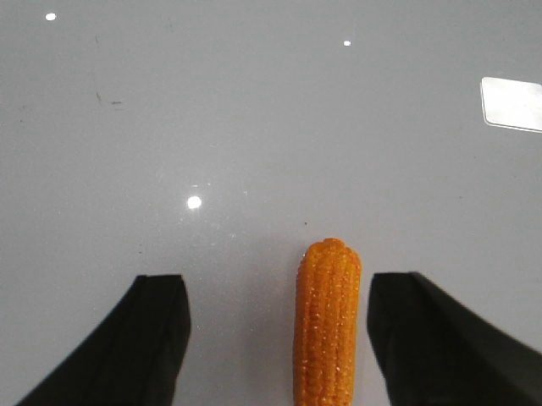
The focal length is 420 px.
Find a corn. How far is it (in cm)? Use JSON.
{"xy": [330, 268], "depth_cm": 29.8}
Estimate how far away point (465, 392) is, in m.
0.076
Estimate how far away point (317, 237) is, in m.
0.358
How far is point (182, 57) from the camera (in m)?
0.477
